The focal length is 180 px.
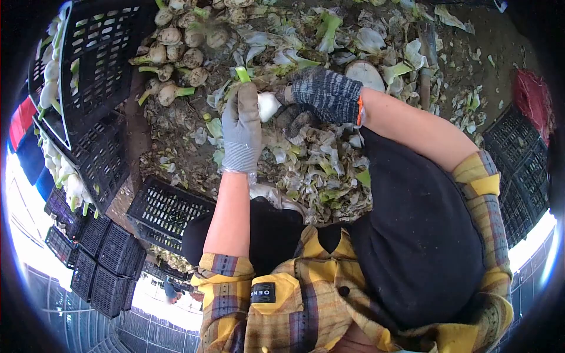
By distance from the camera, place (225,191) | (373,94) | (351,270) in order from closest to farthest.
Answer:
1. (373,94)
2. (351,270)
3. (225,191)

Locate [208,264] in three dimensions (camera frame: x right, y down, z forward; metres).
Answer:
(-0.115, 0.138, 0.235)

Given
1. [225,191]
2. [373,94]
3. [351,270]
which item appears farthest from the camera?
[225,191]

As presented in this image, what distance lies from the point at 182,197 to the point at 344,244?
0.69 m

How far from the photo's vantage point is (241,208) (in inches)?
10.29

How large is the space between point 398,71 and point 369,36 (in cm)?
9.7

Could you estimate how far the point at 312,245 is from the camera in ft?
1.18

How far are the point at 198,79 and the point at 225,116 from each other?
230 millimetres

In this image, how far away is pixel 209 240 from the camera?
25.7 centimetres

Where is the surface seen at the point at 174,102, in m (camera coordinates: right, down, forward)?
(-0.333, -0.221, 0.448)

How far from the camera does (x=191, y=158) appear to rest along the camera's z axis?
60.3 centimetres

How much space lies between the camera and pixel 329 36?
0.921 feet

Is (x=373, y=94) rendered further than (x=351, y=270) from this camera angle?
No

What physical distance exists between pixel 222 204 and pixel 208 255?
8.8 cm

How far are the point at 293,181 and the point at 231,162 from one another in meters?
0.31

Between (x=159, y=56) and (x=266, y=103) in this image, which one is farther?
(x=159, y=56)

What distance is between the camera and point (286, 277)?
0.662ft

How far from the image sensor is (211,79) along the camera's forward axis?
395mm

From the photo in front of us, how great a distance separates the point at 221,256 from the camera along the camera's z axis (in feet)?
0.79

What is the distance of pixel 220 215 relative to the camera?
25.1 cm

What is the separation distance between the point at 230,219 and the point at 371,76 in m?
0.39

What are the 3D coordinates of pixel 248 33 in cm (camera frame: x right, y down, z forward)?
(-7.9, -31.2, 30.6)

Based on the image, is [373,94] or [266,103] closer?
[373,94]
